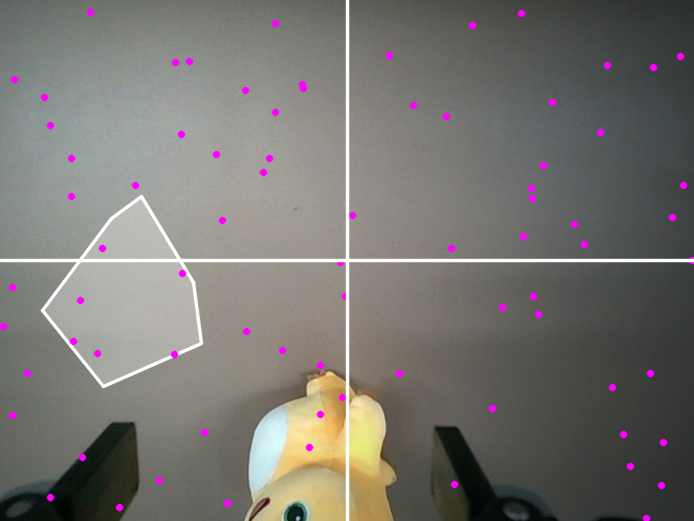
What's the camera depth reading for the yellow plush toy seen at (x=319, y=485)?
16.2 inches
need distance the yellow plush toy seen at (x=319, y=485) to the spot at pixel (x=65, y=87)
17.7 inches
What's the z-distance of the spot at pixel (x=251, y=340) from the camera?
21.6 inches
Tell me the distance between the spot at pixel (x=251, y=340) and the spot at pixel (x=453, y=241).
9.3 inches
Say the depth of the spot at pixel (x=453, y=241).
21.2 inches
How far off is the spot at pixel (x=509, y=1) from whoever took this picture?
20.0 inches
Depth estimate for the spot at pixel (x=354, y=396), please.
22.0 inches
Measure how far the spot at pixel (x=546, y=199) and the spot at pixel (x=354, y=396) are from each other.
11.2 inches
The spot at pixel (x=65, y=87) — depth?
20.1 inches
